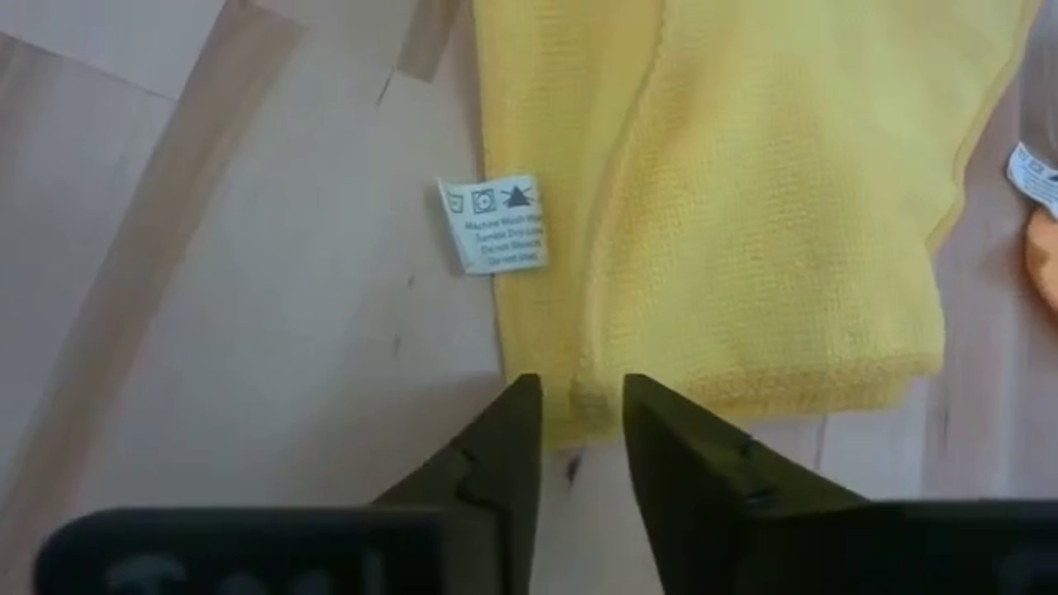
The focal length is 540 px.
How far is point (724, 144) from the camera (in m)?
0.120
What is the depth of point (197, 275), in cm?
10.3
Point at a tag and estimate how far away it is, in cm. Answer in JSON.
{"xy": [495, 223], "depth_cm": 12.1}
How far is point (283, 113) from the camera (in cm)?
11.3
